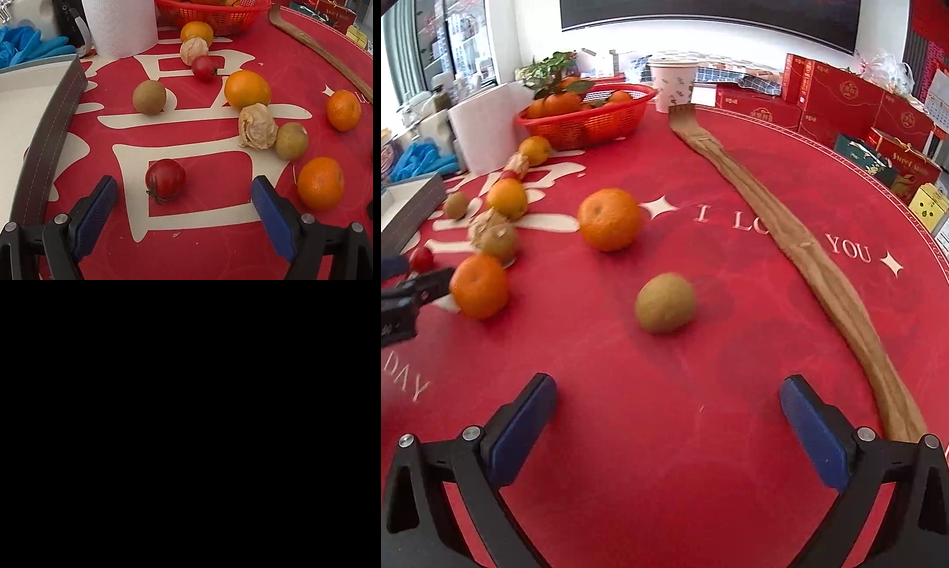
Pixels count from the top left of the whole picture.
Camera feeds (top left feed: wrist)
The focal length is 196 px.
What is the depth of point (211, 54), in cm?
20.5
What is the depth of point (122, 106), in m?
0.159
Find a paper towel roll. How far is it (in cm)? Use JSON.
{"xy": [120, 11], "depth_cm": 15.9}
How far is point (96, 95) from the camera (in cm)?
16.8
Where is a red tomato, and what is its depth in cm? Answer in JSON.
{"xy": [165, 180], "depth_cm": 10.2}
